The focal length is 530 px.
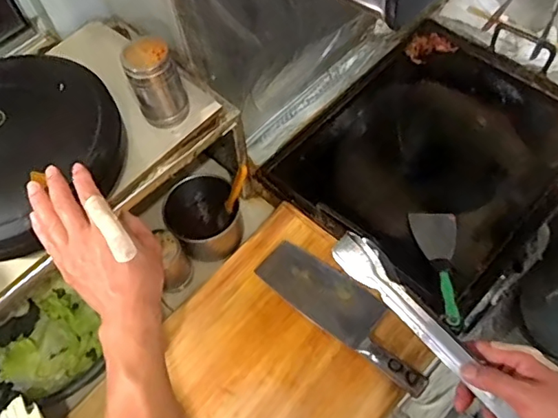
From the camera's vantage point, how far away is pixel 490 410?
1.746 feet

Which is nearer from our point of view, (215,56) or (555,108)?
(215,56)

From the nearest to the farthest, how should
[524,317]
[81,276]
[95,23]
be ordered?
1. [81,276]
2. [95,23]
3. [524,317]

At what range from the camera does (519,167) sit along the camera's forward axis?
3.170 ft

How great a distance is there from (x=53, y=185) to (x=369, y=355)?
49.8 cm

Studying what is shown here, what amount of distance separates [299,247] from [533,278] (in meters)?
0.863

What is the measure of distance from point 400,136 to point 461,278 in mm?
294

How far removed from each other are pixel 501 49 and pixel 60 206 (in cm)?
97.2

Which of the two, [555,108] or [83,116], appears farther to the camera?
[555,108]

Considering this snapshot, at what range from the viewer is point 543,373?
51.3 centimetres

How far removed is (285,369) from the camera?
31.14 inches

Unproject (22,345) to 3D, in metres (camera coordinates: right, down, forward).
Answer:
(-0.402, 0.214, 0.826)

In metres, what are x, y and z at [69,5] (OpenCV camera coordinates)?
(-0.331, -0.321, 0.832)

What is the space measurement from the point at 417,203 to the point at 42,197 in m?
0.653

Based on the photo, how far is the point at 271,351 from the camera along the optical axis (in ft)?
2.639

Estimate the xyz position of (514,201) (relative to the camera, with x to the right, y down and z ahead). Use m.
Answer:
(0.414, -0.014, 0.928)

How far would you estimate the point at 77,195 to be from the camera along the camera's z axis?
1.758 feet

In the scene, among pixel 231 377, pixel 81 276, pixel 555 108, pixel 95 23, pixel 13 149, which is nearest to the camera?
pixel 81 276

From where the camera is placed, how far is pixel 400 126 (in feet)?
3.279

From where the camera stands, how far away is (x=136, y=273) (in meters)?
0.515

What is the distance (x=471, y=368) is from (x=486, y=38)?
0.825 meters

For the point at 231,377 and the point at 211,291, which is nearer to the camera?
the point at 231,377

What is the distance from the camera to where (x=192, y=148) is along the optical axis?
0.742m
